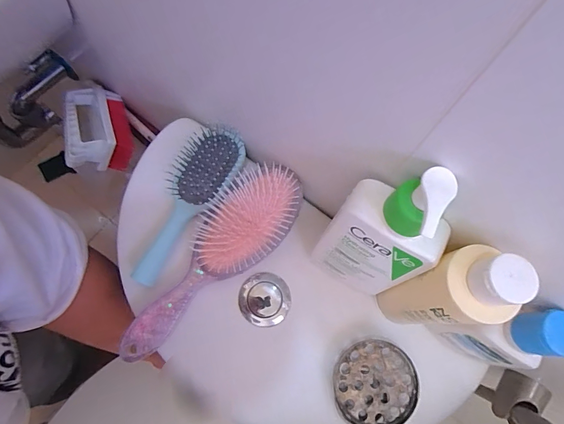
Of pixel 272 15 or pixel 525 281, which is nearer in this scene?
pixel 525 281

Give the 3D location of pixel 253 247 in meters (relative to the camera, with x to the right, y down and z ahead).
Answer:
(-0.025, 0.031, 0.312)

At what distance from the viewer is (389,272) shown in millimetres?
261

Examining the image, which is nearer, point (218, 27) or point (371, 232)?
point (371, 232)

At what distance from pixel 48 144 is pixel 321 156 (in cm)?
101.4

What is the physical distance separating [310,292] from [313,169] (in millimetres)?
323

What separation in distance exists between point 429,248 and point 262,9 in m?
0.31

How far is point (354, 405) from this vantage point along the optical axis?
0.30m

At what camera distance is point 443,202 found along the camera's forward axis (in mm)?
181

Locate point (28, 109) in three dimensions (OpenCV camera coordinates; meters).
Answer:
(-0.476, -0.191, 0.661)

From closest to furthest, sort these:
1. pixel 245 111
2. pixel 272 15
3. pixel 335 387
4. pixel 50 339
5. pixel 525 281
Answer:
1. pixel 525 281
2. pixel 335 387
3. pixel 272 15
4. pixel 245 111
5. pixel 50 339

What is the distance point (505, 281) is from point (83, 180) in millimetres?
1209

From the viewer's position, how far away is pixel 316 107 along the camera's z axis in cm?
53.4

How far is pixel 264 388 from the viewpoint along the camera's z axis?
1.023ft

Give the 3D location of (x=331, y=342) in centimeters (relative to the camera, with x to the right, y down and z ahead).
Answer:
(4.5, 11.8, 32.0)

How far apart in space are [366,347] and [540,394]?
0.20 m

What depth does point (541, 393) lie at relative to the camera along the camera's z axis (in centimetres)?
35.7

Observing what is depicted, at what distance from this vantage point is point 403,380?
0.994 feet

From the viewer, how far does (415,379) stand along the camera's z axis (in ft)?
0.99

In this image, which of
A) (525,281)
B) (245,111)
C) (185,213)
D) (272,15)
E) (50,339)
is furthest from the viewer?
(50,339)

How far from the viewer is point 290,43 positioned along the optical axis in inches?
17.18

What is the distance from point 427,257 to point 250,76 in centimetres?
36.2

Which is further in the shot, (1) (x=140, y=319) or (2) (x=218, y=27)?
(2) (x=218, y=27)
